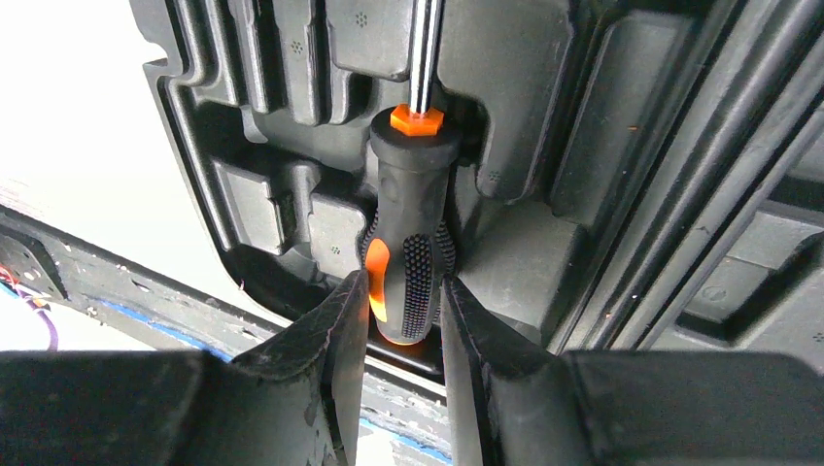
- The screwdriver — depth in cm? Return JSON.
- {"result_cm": 10.5}
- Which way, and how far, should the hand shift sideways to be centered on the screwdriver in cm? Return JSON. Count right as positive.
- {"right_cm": 0.4}
